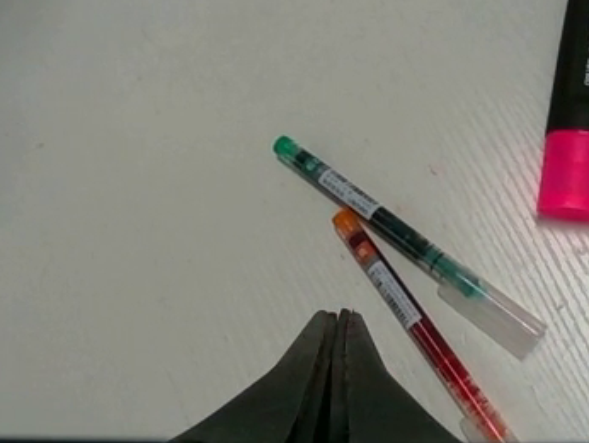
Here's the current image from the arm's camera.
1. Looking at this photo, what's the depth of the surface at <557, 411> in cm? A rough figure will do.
24 centimeters
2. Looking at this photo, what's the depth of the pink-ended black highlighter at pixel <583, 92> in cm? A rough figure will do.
25 centimeters
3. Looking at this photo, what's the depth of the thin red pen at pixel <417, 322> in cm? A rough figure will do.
26 centimeters
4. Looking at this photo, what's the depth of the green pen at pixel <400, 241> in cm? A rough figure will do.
27 centimeters
